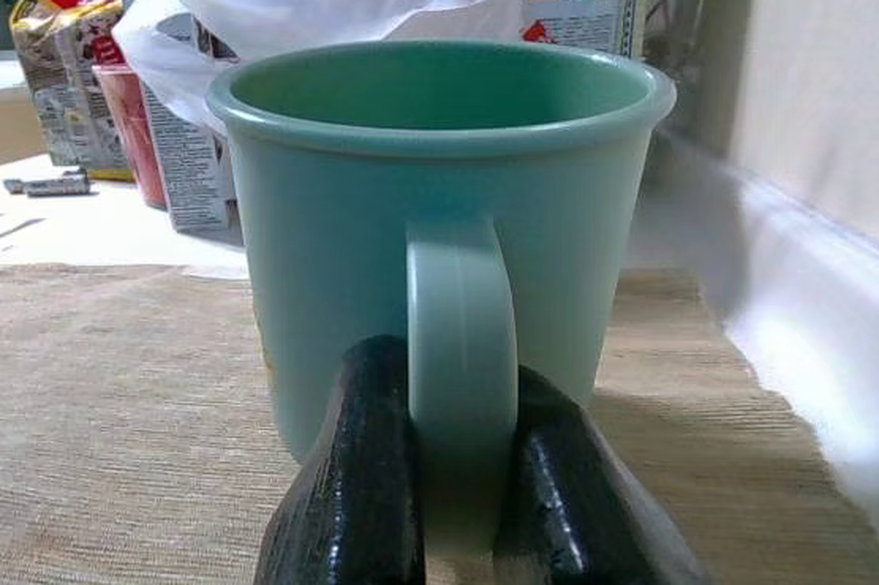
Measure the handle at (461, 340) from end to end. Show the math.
Physical size: about 4.4 cm
Edges: (460, 217), (465, 552)
Size in pixels = sqrt((465 - 460)^2 + (552 - 217)^2) = 335 px
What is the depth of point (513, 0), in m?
0.268
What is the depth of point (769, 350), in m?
0.186
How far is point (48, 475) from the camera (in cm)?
15.0
